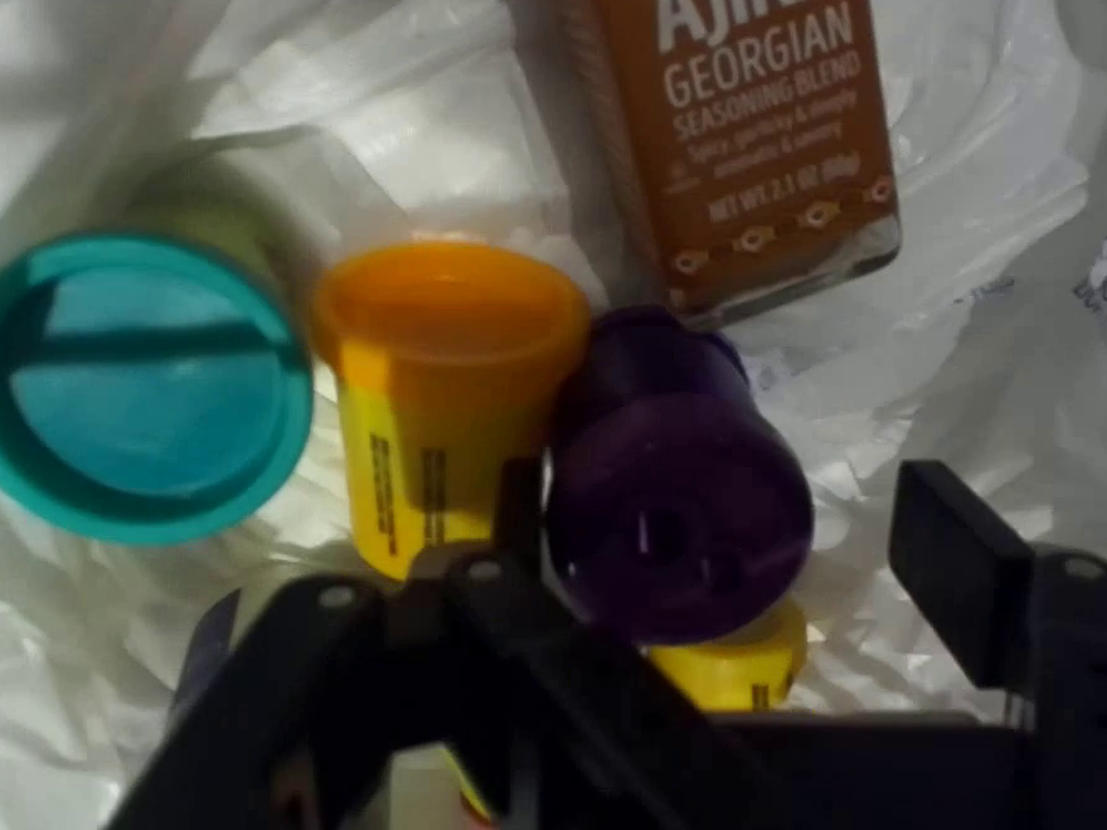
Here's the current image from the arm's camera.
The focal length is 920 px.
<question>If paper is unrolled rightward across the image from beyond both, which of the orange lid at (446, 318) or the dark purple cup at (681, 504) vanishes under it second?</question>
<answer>the dark purple cup</answer>
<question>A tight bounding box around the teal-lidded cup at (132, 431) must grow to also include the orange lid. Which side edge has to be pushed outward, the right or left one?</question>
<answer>right</answer>
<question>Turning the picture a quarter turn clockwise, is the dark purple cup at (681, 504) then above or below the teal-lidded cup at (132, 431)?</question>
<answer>below</answer>
